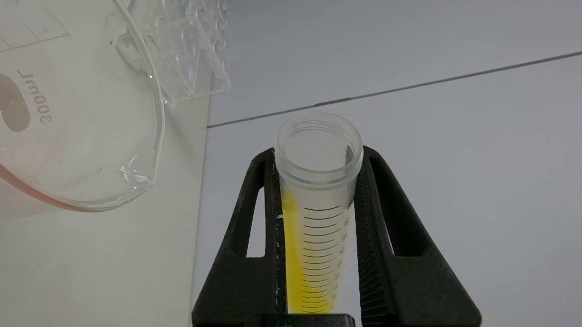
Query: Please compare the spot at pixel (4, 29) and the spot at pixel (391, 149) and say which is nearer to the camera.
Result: the spot at pixel (4, 29)
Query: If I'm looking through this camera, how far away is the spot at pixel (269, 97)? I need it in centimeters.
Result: 44.7 centimetres
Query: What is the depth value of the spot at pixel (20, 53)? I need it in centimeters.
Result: 19.0 centimetres
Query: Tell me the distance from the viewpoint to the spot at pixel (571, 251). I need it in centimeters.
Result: 27.4 centimetres
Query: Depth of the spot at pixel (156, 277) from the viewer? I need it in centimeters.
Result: 28.2 centimetres
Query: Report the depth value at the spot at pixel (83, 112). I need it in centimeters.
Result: 23.1 centimetres
